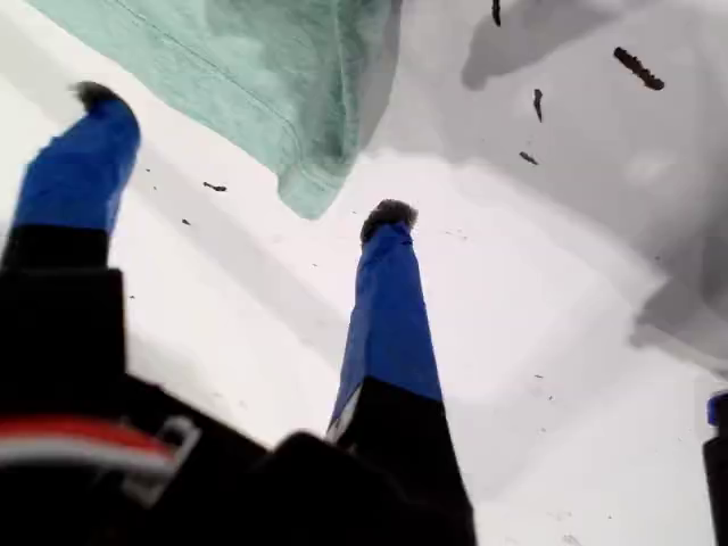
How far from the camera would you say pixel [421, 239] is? 8.0in
